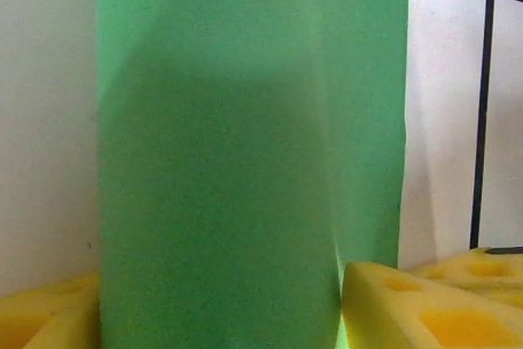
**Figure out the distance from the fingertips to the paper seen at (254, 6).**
Around 5.6 centimeters to the paper seen at (254, 6).

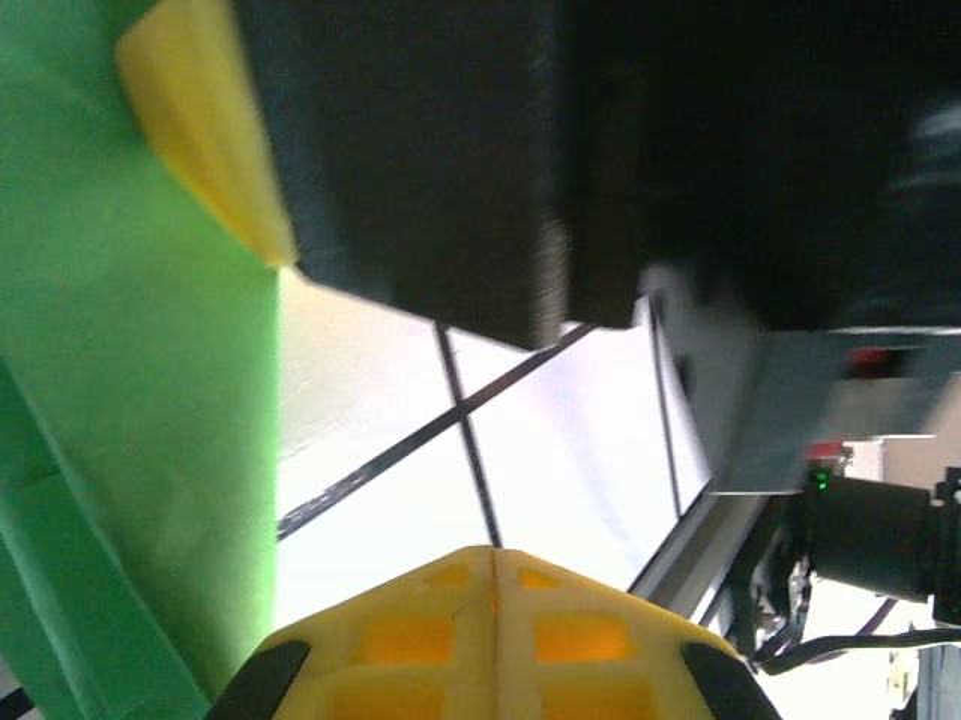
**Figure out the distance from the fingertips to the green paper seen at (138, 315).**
Around 6.8 centimeters to the green paper seen at (138, 315).

